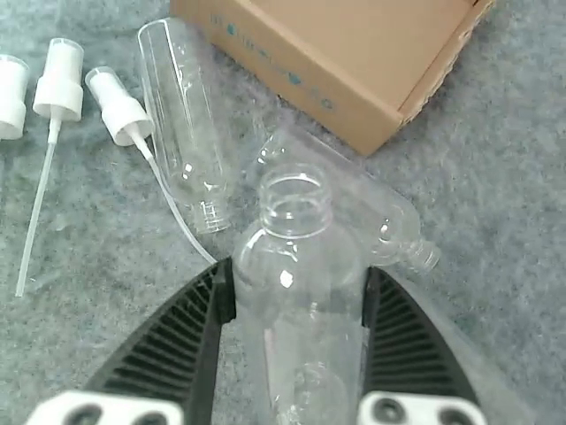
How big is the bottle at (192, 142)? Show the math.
Real size ~ 12.7 cm
Opposite edges: (169, 18), (209, 232)
Apparent size = sqrt((209 - 169)**2 + (232 - 18)**2) = 218 px
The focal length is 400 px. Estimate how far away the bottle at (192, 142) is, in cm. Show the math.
Distance from the camera = focal length * real size / apparent size = 400 * 12.7 / 218 = 23.3 cm
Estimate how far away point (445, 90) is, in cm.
27.3
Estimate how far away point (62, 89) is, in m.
0.22
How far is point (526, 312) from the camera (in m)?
0.24
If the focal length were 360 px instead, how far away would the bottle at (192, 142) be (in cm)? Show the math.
Distance from the camera = focal length * real size / apparent size = 360 * 12.7 / 218 = 21.0 cm
